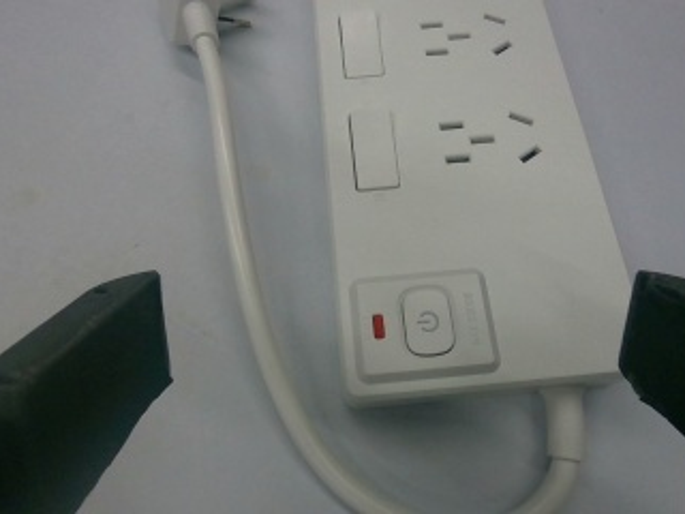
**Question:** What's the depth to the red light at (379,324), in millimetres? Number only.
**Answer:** 129

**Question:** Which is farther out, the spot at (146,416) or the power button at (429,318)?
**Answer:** spot at (146,416)

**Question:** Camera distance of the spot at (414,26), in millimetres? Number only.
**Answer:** 168

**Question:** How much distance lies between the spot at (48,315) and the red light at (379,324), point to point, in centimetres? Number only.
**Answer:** 11.7

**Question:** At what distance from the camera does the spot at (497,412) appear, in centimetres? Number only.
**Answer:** 14.4

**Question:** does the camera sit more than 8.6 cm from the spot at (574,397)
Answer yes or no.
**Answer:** yes

